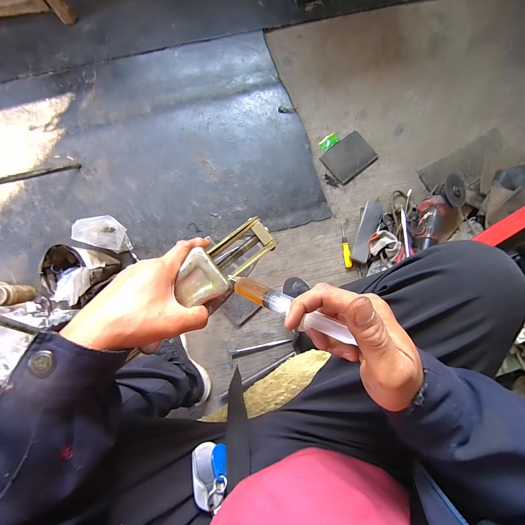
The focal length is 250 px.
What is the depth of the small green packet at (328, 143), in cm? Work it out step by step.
Opposite edges: (320, 148), (336, 135)
Real size across the line of sight ≈ 6.5 cm
Size in pixels = √((336 - 320)² + (148 - 135)²) = 21 px
Depth = focal length × real size / size in pixels = 250 × 6.5 / 21 = 77.4 cm
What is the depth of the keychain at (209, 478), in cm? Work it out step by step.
Opposite edges: (210, 441), (212, 515)
Real size across the line of sight ≈ 9.0 cm
Size in pixels = √((212 - 210)² + (515 - 441)²) = 74 px
Depth = focal length × real size / size in pixels = 250 × 9.0 / 74 = 30.4 cm
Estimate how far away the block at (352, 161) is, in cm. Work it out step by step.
Opposite edges: (330, 173), (367, 142)
Real size across the line of sight ≈ 14.8 cm
Size in pixels = √((367 - 330)² + (173 - 142)²) = 48 px
Depth = focal length × real size / size in pixels = 250 × 14.8 / 48 = 77.1 cm
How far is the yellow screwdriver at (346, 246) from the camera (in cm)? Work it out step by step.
Opposite edges: (341, 223), (349, 269)
Real size across the line of sight ≈ 13.7 cm
Size in pixels = √((349 - 341)² + (269 - 223)²) = 47 px
Depth = focal length × real size / size in pixels = 250 × 13.7 / 47 = 72.9 cm
